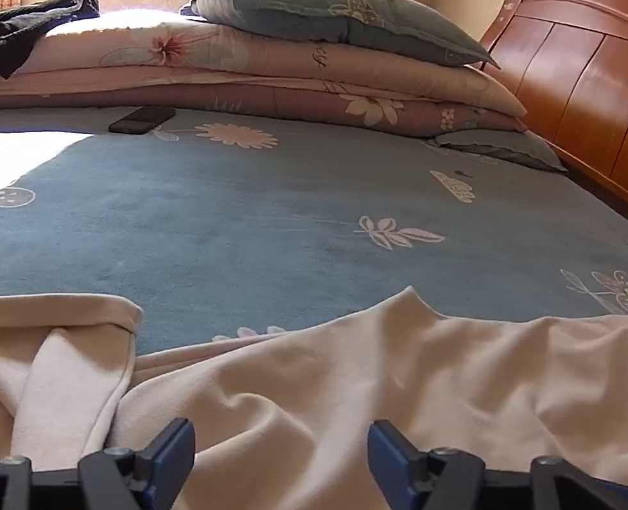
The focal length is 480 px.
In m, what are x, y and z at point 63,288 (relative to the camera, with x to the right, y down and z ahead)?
(-0.212, 0.024, 0.368)

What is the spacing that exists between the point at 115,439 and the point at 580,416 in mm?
347

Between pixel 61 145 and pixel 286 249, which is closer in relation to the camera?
pixel 286 249

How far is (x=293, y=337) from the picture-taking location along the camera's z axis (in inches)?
13.37

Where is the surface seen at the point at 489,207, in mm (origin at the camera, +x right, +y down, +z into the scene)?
(293, -85, 764)

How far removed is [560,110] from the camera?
4.015 ft

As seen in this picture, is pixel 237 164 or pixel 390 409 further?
pixel 237 164

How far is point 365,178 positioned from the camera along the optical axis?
2.460ft

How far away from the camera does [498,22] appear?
1602 millimetres

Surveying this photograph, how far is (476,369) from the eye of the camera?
0.370 meters

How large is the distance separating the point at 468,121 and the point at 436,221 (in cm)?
60.1

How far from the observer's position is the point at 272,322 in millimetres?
396

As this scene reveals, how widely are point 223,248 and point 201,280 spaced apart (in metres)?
0.063

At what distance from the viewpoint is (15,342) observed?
27.8 cm

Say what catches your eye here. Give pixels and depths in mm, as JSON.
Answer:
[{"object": "blue bedspread", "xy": [223, 217], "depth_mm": 542}, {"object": "dark phone", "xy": [143, 119], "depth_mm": 839}, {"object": "black garment", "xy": [24, 28], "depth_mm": 750}, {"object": "pillow", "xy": [320, 12], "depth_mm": 911}]

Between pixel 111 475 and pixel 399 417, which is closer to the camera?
pixel 111 475

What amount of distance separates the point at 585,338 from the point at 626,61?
1.038 meters

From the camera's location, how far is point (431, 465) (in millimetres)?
98
